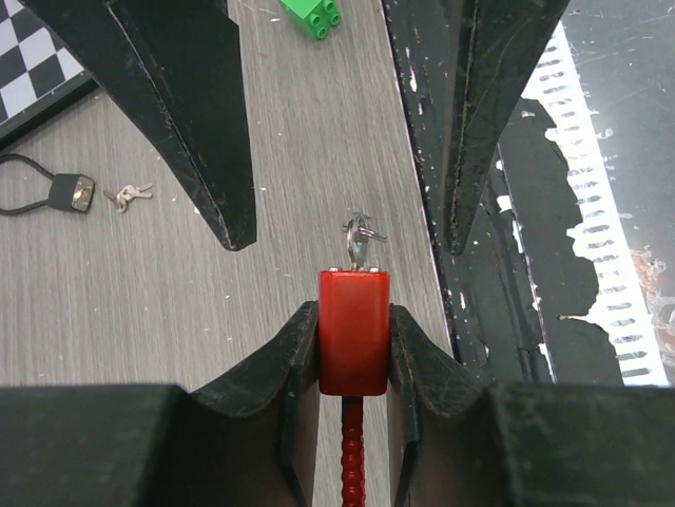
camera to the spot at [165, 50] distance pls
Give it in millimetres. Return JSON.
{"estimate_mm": 95}
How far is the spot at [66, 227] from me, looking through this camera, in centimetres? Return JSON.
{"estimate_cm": 44.2}
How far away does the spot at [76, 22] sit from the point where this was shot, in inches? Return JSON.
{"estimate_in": 3.3}
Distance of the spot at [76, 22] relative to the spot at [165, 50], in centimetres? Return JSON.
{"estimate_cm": 1.6}
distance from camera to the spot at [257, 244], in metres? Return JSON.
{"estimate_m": 0.384}
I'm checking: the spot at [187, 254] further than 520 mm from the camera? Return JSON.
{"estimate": false}
